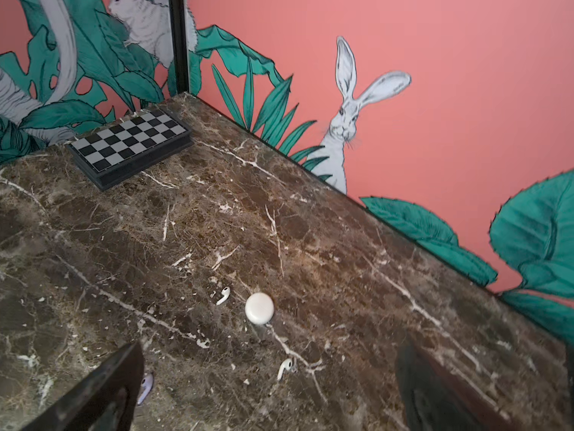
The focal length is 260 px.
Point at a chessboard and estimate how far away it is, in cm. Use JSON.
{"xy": [122, 149], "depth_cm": 57.3}
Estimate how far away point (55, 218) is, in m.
0.486
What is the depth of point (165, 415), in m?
0.345
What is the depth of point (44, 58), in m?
0.539
